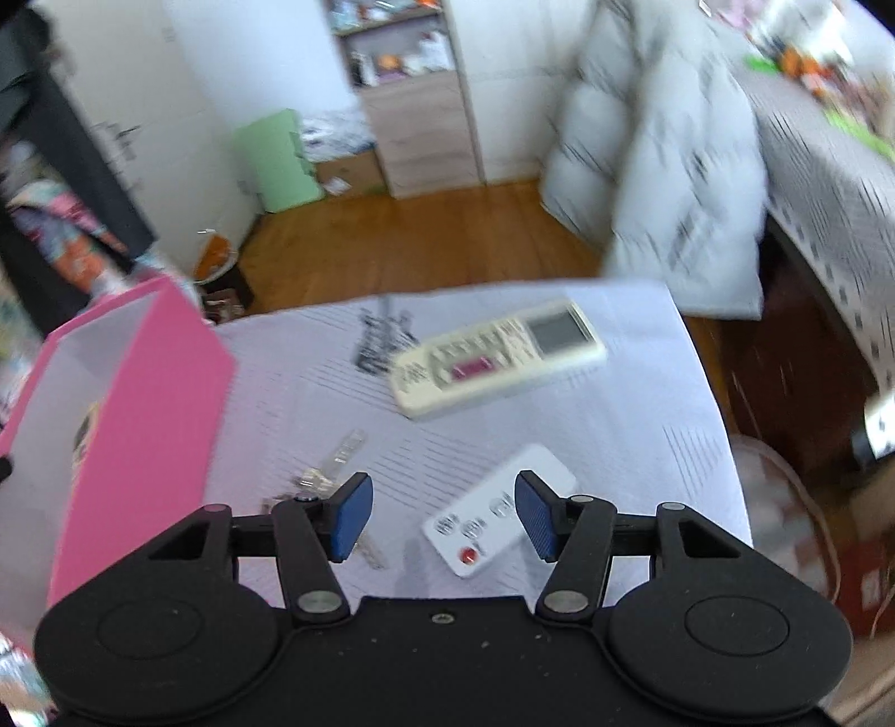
<question>Swinging the camera to the right, is the pink box near (x=140, y=403) lost from view earlier or later than the middle of the current shot?
1: later
2: earlier</question>
<answer>2: earlier</answer>
<question>If this photo were rotated 360 degrees, which side would the white striped cloth near (x=616, y=425) be on, right or left?
1: right
2: left</question>
<answer>1: right</answer>
